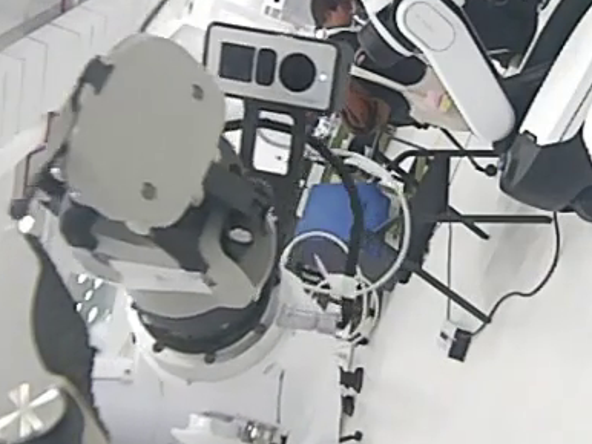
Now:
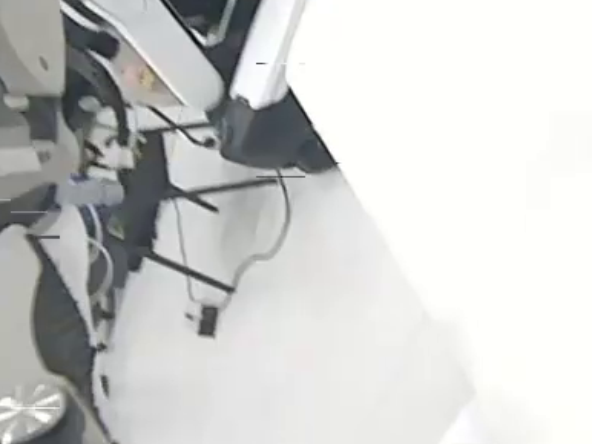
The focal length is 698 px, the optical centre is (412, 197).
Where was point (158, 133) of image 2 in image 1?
[446, 156]
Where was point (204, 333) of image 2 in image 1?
[454, 355]
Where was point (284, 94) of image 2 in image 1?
[573, 134]
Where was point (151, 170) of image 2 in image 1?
[433, 190]
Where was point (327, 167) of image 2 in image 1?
out of view
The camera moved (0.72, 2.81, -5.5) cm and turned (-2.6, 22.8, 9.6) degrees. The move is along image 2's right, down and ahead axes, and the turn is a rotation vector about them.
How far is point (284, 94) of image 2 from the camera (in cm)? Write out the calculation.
In image 1: (573, 134)
Lens distortion: small
Corrected for the turn = (573, 134) rotated by (2.6, -22.8, -9.6) degrees = (277, 100)
Shift in x = 277 − 284 = -7 px, too small to triangulate
Depth ≈ 194.2 cm
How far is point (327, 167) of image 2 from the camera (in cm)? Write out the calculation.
In image 1: out of view, so can't triangulate
Depth ≈ 214.5 cm
